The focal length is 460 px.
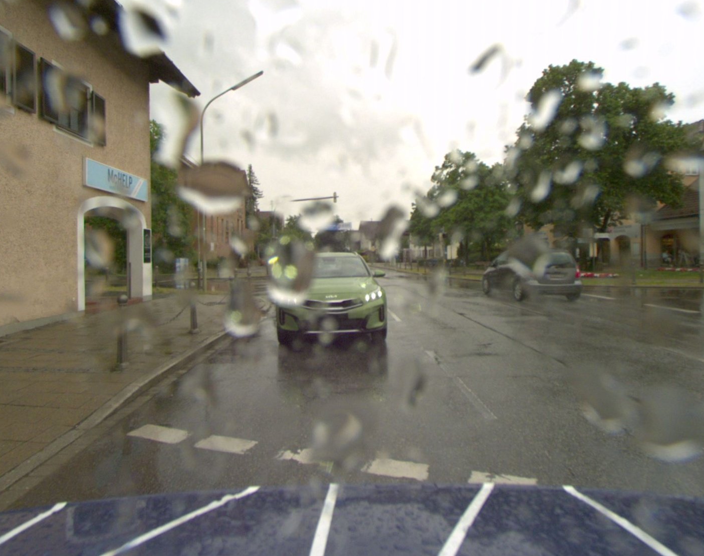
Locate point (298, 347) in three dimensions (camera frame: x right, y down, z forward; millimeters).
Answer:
(-925, 1183, 7836)

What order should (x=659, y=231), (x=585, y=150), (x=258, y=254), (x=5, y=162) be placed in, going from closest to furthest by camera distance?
(x=5, y=162), (x=585, y=150), (x=659, y=231), (x=258, y=254)

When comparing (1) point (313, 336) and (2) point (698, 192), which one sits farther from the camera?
(2) point (698, 192)

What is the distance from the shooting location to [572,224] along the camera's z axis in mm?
27643

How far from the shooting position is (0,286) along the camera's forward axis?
749 centimetres

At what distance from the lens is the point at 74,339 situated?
9.37 m

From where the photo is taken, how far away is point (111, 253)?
35.2 meters

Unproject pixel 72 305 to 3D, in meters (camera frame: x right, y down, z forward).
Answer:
(-5.89, 0.57, 9.41)

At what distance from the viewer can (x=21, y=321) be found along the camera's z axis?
8.00m

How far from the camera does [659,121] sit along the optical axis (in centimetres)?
2852

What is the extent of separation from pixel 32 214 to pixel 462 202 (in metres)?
44.0

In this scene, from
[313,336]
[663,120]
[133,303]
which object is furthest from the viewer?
[663,120]

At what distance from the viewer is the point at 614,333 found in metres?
9.05

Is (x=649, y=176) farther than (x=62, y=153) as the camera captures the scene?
Yes

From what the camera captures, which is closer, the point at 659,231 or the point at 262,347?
the point at 262,347

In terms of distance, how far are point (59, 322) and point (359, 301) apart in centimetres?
631

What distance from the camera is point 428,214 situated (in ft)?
211

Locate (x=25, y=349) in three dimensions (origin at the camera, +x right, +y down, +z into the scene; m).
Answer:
(-5.32, 1.16, 7.30)

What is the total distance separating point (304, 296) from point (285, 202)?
105 feet

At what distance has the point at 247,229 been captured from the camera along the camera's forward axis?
69.4 meters

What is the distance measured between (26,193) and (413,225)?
59272 millimetres

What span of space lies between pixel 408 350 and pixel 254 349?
8.55 ft

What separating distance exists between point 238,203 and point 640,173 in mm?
49690
